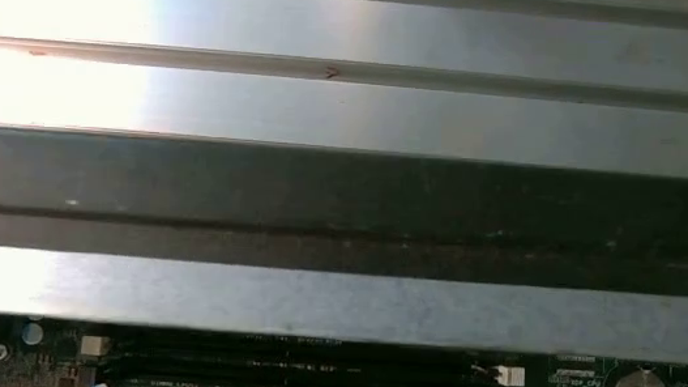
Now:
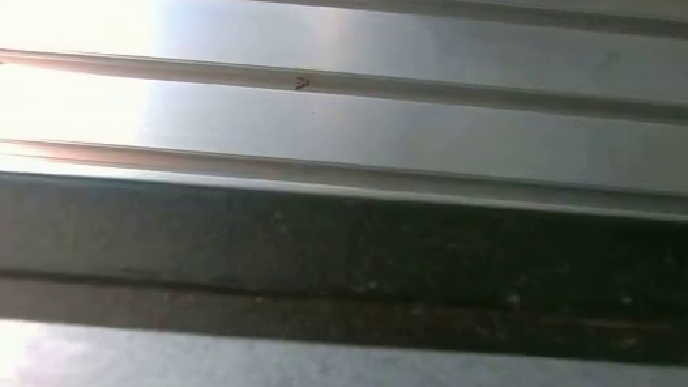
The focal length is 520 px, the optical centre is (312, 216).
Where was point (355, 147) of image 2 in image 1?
[384, 134]
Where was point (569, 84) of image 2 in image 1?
[590, 74]
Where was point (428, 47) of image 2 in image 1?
[454, 38]
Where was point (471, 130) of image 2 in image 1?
[495, 118]
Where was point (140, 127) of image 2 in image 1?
[177, 115]
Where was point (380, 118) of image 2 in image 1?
[408, 107]
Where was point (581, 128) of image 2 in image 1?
[601, 117]
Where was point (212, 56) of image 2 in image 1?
[245, 47]
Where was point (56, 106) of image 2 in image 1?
[96, 95]
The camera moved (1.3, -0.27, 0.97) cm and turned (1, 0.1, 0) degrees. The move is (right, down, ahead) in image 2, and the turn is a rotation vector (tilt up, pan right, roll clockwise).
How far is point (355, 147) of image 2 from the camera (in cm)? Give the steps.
In image 1: (384, 134)
Lens distortion: small
Corrected for the turn = (384, 134) rotated by (-1, -0.1, 0) degrees = (383, 143)
Parallax in x = 383 - 355 = 28 px
Pixels from centre = 383 - 312 = 71 px
Depth = (focal length * move right - pixels from centre * move ahead) / parallax = (520 * 1.3 - 71 * 0.97) / 28 = (676 - 68.87) / 28 = 607.13 / 28 = 21.7 cm
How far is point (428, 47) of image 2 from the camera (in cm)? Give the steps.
In image 1: (454, 38)
Lens distortion: small
Corrected for the turn = (454, 38) rotated by (-1, -0.1, 0) degrees = (452, 48)
Parallax in x = 452 - 428 = 24 px
Pixels from centre = 452 - 312 = 140 px
Depth = (focal length * move right - pixels from centre * move ahead) / parallax = (520 * 1.3 - 140 * 0.97) / 24 = (676 - 135.8) / 24 = 540.2 / 24 = 22.5 cm
